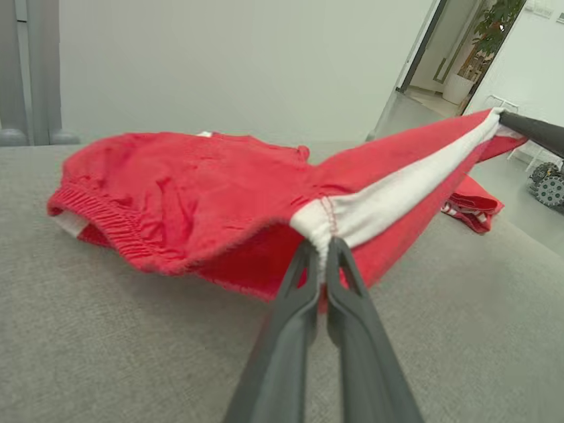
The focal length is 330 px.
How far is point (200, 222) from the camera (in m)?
0.18
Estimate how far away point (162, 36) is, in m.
0.54
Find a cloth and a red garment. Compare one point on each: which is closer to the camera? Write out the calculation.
Cloth: pixel (471, 205), depth ~ 42.6 cm
Red garment: pixel (206, 205), depth ~ 19.6 cm
Compare the depths: 19.6 < 42.6
Closer to the camera: red garment
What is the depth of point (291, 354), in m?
0.07
